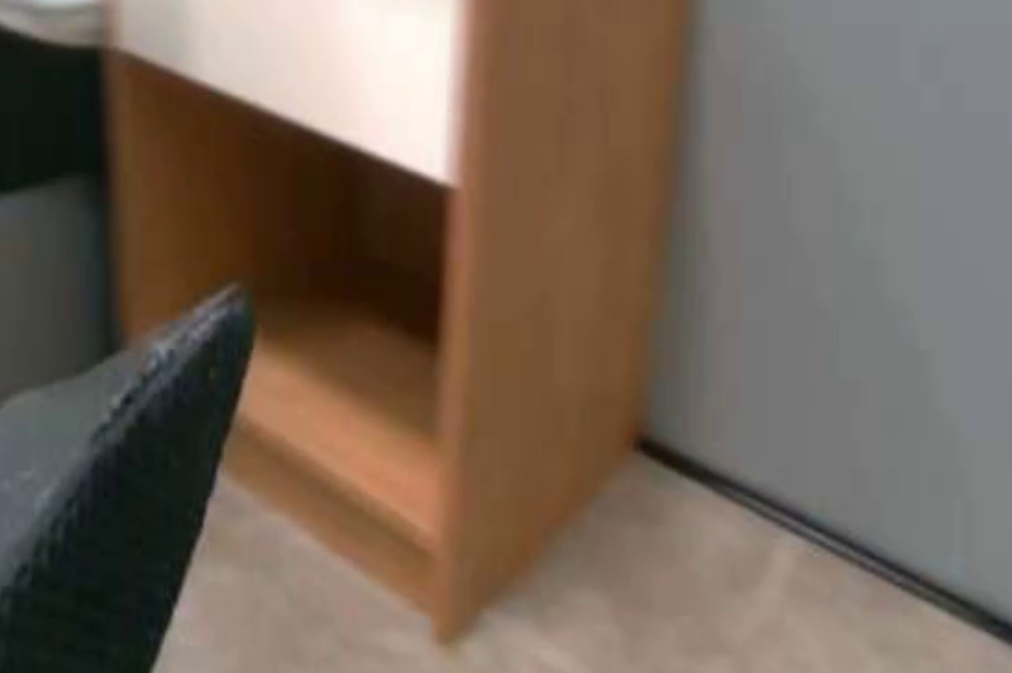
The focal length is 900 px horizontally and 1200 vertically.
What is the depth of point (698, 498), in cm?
87.7
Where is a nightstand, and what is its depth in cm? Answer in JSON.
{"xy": [394, 65], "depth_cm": 57.7}
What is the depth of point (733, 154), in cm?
81.3
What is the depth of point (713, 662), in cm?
70.4
